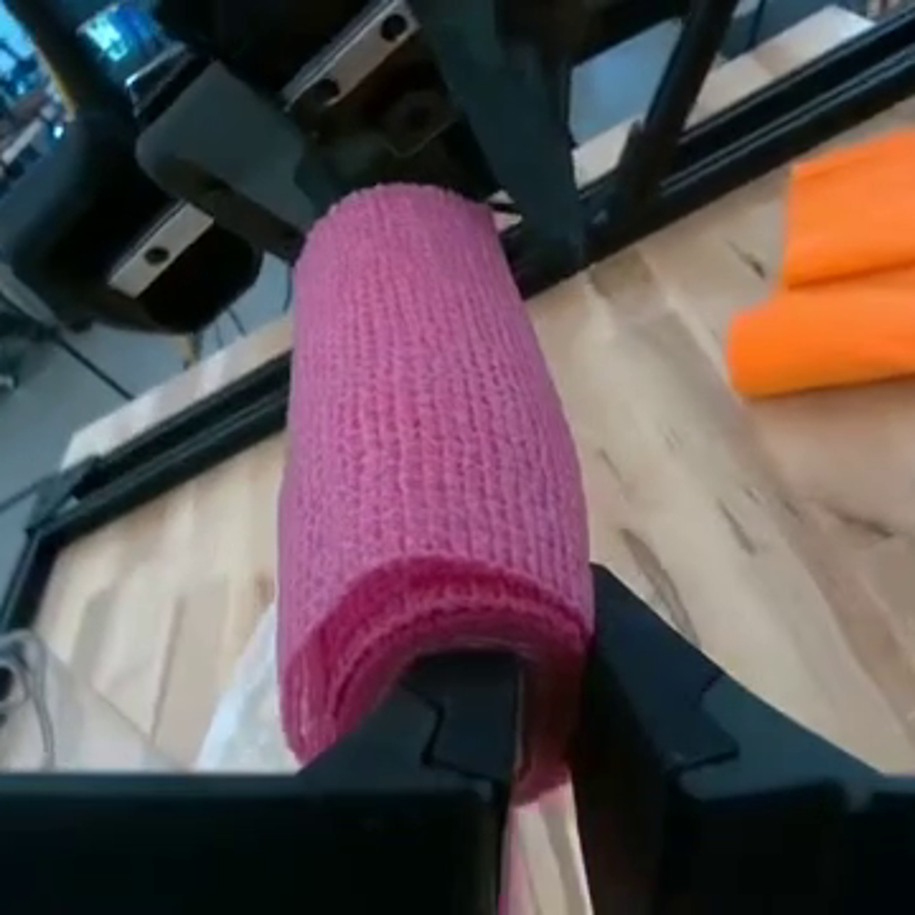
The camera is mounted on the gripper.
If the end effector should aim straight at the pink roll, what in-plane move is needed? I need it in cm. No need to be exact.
Left 1 centimetre; up 2 centimetres

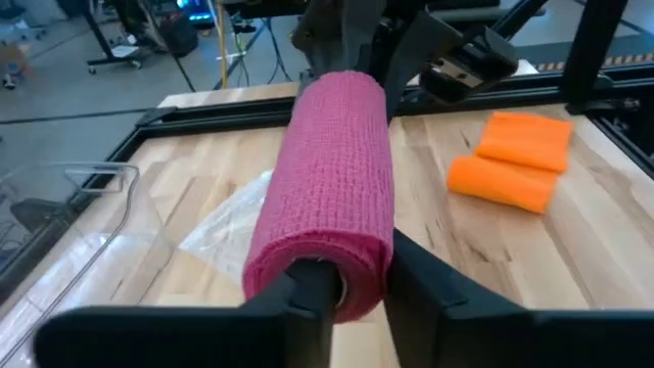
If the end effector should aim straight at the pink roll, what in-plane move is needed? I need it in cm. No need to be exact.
Left 1 centimetre; up 2 centimetres

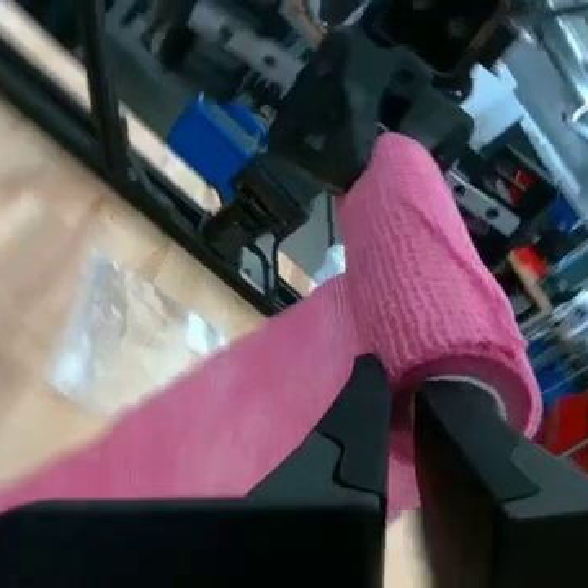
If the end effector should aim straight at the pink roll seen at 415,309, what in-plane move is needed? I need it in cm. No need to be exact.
Right 0 centimetres; up 2 centimetres

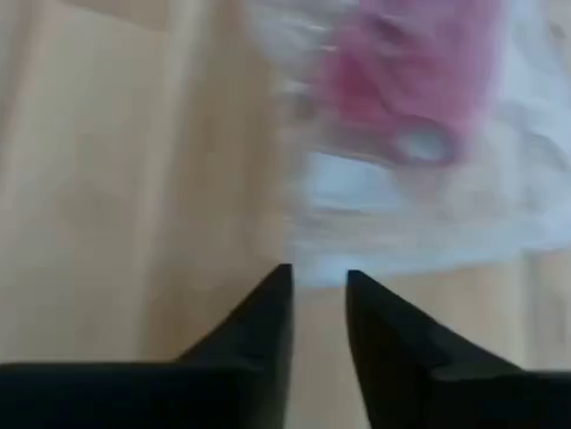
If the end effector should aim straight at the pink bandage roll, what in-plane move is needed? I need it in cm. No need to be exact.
Right 5 centimetres; up 5 centimetres

